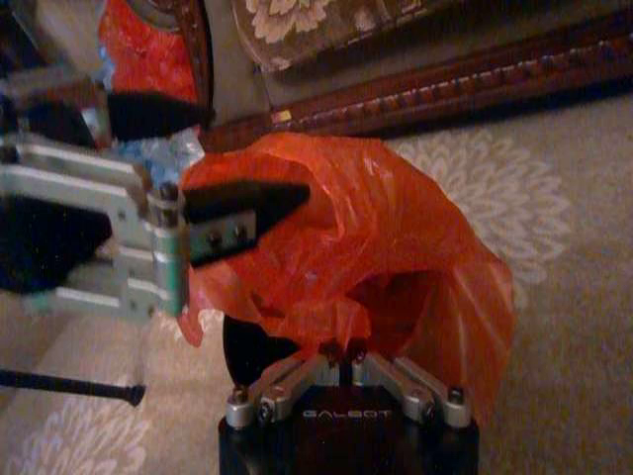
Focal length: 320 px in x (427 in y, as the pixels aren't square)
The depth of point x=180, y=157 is 1.07 m.
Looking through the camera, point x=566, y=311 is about 0.47 m away.
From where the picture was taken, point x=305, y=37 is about 0.62 m away.
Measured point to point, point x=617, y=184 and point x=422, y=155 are 0.36 m apart.
